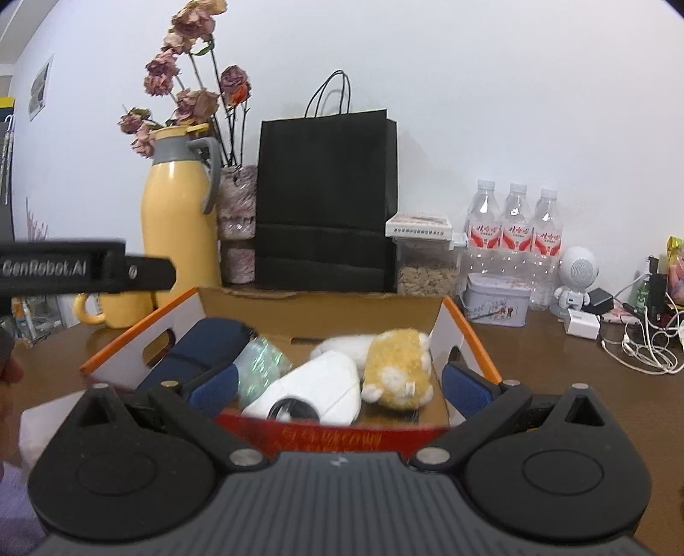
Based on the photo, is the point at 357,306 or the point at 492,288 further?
the point at 492,288

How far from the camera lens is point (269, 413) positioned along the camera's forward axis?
0.757 feet

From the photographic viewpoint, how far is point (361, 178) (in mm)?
492

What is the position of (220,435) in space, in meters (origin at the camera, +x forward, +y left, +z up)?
(0.062, 0.027, -0.033)

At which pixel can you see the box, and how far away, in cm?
(466, 338), 28.2 cm

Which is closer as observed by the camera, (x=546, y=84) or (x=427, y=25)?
(x=546, y=84)

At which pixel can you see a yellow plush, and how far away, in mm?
(400, 368), 239 mm

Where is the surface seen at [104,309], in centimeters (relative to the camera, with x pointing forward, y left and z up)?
(40.7, 37.8, -3.8)

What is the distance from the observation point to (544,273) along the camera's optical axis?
1.624ft

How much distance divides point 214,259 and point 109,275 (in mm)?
465

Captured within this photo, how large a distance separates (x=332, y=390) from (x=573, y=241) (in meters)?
0.545

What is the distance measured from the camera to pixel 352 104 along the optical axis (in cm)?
56.3

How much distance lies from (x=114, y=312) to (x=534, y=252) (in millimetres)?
708

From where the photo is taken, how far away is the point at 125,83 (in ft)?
2.410

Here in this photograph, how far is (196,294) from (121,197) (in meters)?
0.780

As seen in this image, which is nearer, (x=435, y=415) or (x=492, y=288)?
(x=435, y=415)

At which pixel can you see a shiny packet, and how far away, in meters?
(261,364), 0.267 meters

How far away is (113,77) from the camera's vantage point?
2.448 ft

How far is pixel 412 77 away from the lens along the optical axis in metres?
0.509

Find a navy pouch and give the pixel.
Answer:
(201,351)

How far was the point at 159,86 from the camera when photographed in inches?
19.11
